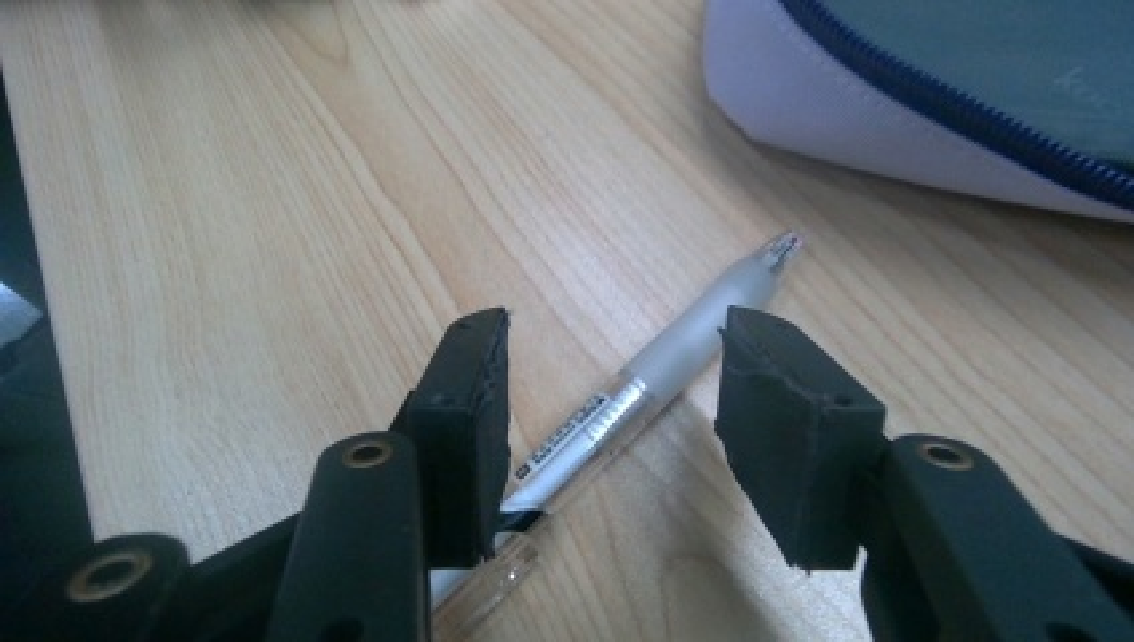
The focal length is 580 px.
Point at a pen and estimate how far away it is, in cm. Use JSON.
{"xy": [677, 354], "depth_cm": 11.9}
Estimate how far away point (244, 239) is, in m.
0.153
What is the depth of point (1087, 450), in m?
0.113
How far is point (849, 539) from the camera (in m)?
0.075
